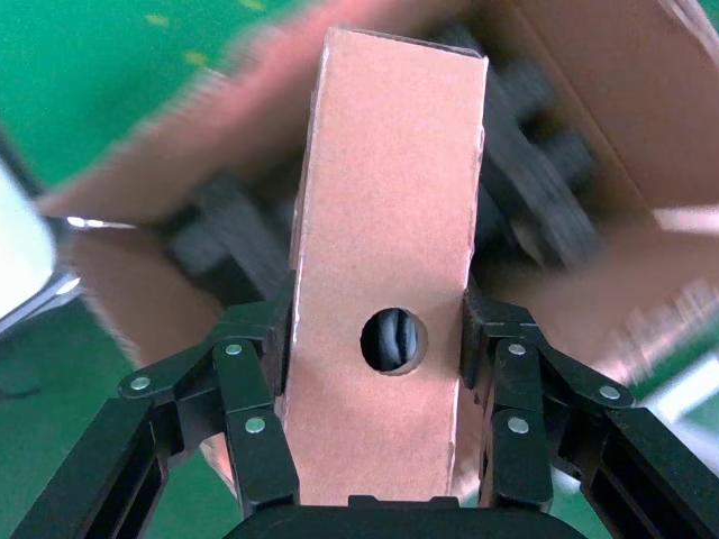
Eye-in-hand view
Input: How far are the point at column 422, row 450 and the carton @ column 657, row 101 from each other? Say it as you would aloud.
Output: Thirty-three centimetres
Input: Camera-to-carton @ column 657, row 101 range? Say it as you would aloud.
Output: Thirty-five centimetres
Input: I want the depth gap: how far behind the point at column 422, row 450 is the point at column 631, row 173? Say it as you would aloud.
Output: Twenty-seven centimetres
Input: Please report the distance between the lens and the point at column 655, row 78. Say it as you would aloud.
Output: Thirty-four centimetres
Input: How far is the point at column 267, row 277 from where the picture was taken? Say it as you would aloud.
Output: Forty-two centimetres
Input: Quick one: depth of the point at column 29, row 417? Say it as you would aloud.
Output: One hundred thirteen centimetres
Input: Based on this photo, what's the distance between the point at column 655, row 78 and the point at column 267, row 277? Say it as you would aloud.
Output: Thirty-three centimetres
